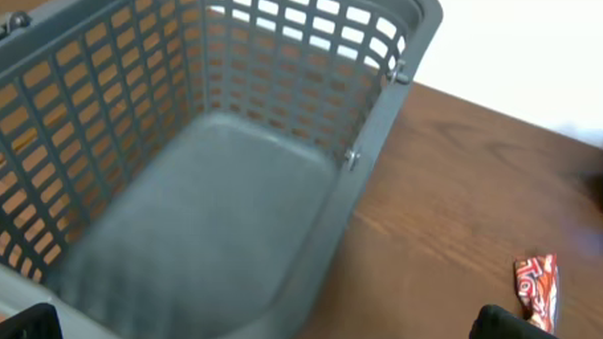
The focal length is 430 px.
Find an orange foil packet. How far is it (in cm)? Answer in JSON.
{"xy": [538, 277], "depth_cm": 49.5}
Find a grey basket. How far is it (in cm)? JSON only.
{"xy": [110, 162], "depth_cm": 49.7}
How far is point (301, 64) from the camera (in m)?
0.528
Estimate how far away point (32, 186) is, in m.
0.398
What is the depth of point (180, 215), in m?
0.532
